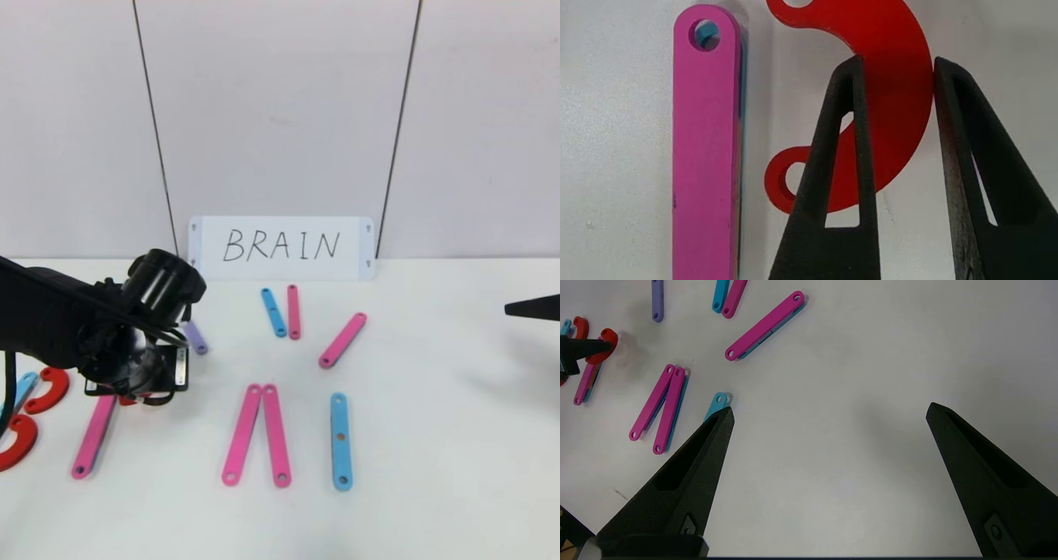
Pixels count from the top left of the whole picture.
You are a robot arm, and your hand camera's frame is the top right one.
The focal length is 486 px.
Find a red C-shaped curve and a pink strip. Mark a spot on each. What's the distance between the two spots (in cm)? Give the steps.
Red C-shaped curve: at (872, 23), depth ≈ 13.5 cm
Pink strip: at (706, 188), depth ≈ 15.5 cm
Gap in the image plane ≈ 7.3 cm
Depth gap = 15.5 - 13.5 = 2.0 cm
Total distance = √(gap in the image plane² + depth gap²) = √(7.3² + 2.0²) = 7.6 cm
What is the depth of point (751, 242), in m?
0.166
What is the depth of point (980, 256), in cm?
7.5
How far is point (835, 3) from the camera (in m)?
0.139
